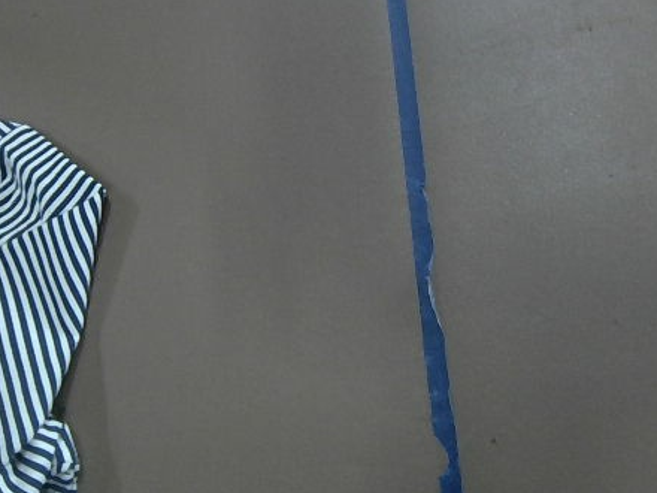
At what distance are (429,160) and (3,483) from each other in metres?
0.250

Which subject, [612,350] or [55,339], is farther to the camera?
[55,339]

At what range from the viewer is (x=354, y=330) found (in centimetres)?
32.4

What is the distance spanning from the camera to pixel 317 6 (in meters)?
0.370

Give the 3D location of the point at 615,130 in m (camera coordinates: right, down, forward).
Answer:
(0.133, -0.054, 0.309)

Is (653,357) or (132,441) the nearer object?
(653,357)

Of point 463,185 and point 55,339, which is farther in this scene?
point 55,339

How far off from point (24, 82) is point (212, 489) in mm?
258

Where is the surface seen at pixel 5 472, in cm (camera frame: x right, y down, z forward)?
(-15.0, 10.6, 33.9)

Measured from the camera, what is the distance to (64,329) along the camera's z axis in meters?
0.369

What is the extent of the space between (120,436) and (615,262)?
0.249 m

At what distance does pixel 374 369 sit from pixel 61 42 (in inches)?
10.52

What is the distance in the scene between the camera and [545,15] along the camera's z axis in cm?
33.1

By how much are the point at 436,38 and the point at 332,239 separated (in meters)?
0.116

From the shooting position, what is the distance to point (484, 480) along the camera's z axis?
29.2 centimetres

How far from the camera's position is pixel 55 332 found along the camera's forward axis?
370 mm

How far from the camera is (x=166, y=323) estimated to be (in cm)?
35.5

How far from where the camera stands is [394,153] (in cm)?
33.8

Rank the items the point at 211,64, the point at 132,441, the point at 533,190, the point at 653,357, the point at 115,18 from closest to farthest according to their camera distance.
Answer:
the point at 653,357, the point at 533,190, the point at 132,441, the point at 211,64, the point at 115,18

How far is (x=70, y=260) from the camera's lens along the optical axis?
1.224 feet

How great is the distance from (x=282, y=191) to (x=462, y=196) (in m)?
0.091

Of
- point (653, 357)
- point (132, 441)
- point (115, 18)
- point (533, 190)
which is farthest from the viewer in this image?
point (115, 18)

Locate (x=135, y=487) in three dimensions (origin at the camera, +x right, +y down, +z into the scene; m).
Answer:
(-0.091, 0.115, 0.341)
